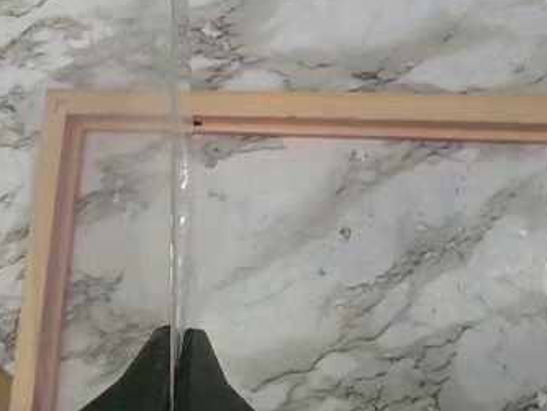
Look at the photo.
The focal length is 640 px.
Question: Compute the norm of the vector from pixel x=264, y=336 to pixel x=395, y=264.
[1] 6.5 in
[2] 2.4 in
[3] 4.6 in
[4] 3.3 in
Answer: 4

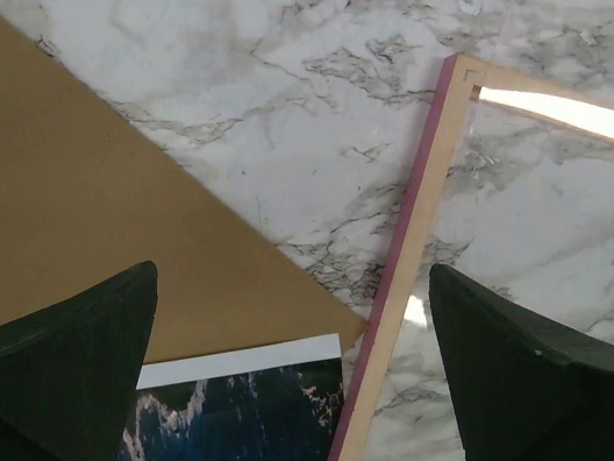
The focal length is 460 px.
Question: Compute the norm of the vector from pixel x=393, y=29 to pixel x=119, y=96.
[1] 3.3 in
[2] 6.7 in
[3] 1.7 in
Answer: 2

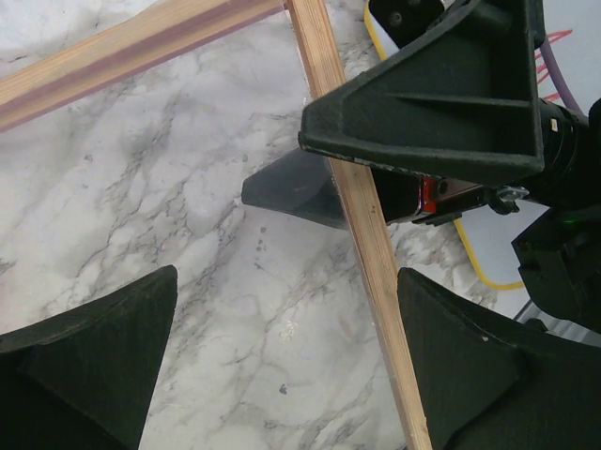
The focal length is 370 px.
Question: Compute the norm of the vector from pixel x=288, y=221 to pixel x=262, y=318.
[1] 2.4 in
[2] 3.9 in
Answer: 2

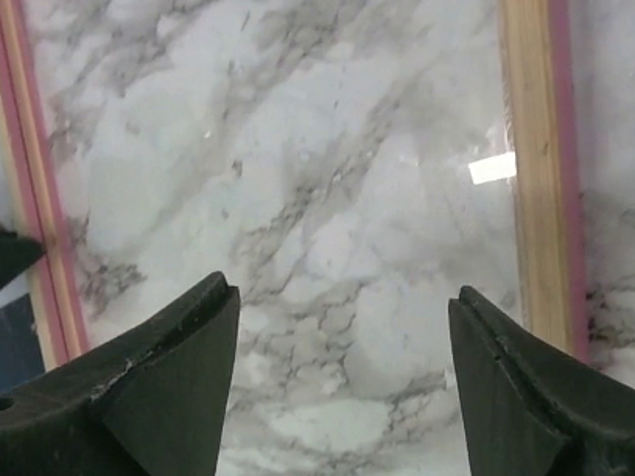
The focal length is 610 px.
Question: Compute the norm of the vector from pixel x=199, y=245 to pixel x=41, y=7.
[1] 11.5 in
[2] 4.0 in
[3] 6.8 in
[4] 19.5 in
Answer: 3

